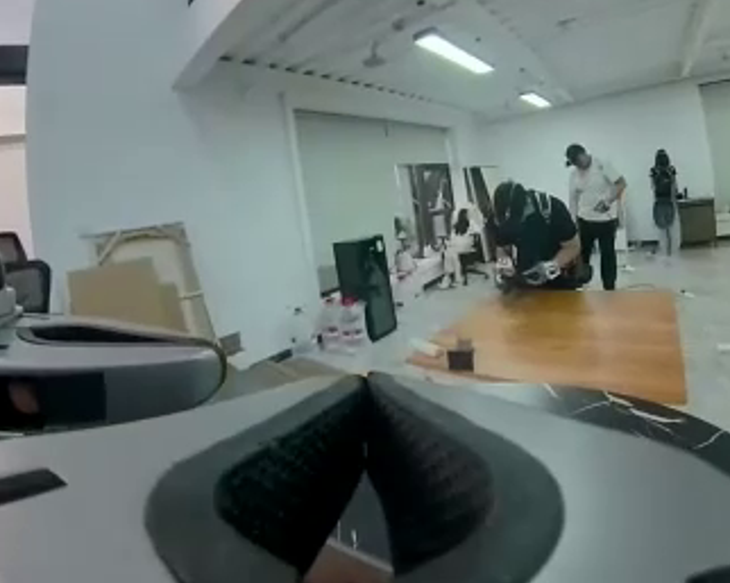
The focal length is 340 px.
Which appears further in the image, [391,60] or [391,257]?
[391,257]

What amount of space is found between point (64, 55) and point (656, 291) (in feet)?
15.19

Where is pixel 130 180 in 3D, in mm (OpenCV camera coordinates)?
(-2013, -850, 2474)

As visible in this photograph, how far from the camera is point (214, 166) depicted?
297.3 centimetres

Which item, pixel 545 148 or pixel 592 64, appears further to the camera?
pixel 545 148

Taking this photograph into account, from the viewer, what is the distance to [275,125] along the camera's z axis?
11.099ft

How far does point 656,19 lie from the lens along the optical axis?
7.739 ft

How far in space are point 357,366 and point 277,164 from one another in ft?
7.47

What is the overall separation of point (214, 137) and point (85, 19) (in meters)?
1.66

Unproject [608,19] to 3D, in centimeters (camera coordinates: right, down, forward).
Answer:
(270.4, -274.1, 246.0)

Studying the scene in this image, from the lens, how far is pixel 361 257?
384.4 centimetres

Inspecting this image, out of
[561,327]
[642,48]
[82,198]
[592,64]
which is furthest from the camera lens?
[592,64]

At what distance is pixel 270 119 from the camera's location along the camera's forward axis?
3322 mm

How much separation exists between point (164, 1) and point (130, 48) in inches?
25.70

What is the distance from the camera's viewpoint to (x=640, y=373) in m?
1.06

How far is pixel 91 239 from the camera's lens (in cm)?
234.6

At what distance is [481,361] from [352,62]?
11.340 feet

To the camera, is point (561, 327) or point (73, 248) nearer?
point (561, 327)

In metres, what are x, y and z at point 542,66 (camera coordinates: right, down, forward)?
(2.578, -3.029, 3.819)

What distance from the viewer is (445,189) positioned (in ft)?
19.49

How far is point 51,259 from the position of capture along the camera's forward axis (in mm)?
2170

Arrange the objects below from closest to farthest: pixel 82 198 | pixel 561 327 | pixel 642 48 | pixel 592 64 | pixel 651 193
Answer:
pixel 561 327 → pixel 82 198 → pixel 642 48 → pixel 592 64 → pixel 651 193

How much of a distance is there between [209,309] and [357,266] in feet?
5.25
